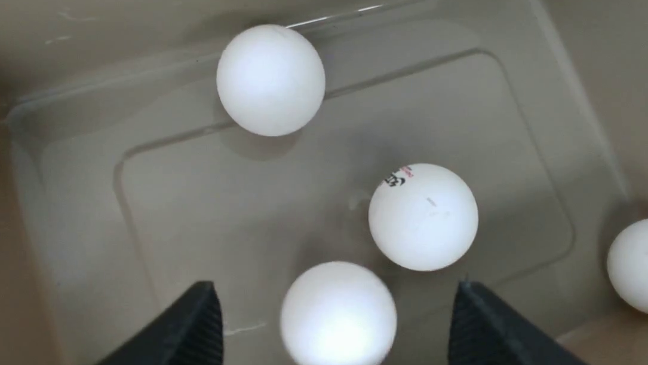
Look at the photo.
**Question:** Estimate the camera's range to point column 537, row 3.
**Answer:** About 0.265 m

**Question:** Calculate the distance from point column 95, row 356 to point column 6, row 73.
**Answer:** About 0.104 m

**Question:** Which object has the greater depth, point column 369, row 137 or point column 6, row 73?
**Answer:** Point column 369, row 137

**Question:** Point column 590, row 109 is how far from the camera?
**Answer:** About 0.256 m

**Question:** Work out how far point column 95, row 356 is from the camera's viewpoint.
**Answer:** About 0.191 m

